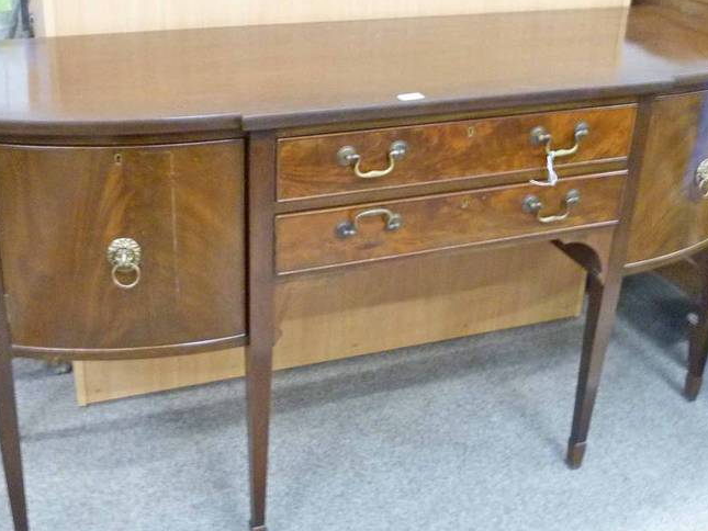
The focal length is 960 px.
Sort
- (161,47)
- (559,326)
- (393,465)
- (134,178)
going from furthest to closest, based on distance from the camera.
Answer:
(559,326)
(393,465)
(161,47)
(134,178)

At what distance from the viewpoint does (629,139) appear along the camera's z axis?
153 cm

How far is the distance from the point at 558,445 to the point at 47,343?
102cm

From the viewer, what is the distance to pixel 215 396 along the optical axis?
1.98m

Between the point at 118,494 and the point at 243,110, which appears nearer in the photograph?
the point at 243,110

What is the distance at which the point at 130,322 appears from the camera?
53.7 inches

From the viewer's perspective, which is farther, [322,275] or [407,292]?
[407,292]

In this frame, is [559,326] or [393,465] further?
[559,326]

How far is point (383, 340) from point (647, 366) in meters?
0.60

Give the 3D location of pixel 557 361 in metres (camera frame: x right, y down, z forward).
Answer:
(0.46, 0.22, 2.16)

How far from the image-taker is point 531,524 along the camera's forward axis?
170 centimetres

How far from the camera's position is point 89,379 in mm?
1900

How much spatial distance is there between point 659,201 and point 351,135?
61 centimetres

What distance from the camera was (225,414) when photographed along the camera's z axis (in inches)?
75.9

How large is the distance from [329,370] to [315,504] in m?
0.42

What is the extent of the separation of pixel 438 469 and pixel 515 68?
76 centimetres

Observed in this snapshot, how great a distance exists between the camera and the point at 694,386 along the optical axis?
205 cm

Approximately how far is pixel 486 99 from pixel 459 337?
0.93m

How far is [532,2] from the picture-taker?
1918 mm

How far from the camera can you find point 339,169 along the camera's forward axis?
135 cm

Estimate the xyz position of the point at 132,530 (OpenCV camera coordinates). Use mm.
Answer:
(-376, 450, 1633)

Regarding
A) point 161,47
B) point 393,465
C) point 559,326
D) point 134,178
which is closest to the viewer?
point 134,178

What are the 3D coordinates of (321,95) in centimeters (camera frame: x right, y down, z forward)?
(-5, -24, 134)
